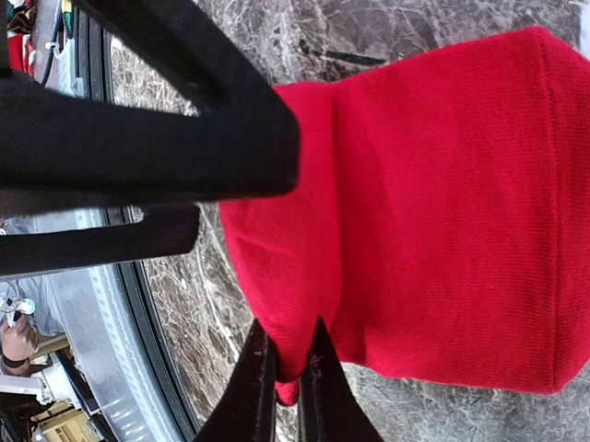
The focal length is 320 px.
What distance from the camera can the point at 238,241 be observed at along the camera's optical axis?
71 millimetres

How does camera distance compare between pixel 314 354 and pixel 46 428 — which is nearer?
pixel 314 354

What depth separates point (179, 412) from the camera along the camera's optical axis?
0.653ft

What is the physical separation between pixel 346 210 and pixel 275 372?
0.042m

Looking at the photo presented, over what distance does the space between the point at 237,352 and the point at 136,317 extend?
0.108 meters

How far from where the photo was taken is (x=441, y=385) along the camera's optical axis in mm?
73

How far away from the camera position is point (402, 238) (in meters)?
0.070

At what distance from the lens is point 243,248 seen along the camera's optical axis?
0.070m

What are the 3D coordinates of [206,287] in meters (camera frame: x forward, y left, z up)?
(0.132, 0.034, -0.029)

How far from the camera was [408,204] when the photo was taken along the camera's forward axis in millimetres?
68

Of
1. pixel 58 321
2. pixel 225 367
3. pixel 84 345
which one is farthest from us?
pixel 58 321

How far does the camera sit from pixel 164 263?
15.3 cm

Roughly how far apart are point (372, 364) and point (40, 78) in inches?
19.30

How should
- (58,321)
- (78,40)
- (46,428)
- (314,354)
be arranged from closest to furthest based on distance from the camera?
(314,354) → (78,40) → (58,321) → (46,428)

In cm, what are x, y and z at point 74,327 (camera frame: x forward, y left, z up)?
(40.0, 33.1, -16.5)

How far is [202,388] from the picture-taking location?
0.162 metres

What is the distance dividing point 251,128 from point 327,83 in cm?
4.2

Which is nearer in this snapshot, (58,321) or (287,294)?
(287,294)

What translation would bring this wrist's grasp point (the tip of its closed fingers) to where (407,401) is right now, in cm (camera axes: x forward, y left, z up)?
(0.1, -3.6, -2.5)

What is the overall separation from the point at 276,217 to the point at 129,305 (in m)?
0.187

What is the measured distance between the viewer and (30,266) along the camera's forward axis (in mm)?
60

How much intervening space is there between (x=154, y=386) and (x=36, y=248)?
8.02 inches

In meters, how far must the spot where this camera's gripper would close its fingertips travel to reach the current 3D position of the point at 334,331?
0.014

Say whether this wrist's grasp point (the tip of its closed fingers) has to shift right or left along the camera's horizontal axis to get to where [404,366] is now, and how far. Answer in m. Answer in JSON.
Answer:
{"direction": "right", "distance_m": 0.030}

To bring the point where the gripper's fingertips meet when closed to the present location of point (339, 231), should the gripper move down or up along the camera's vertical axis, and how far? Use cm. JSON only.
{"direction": "up", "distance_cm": 2.7}

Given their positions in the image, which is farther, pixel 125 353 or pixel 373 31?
pixel 125 353

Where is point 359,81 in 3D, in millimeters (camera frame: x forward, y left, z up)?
(68, -17, 33)
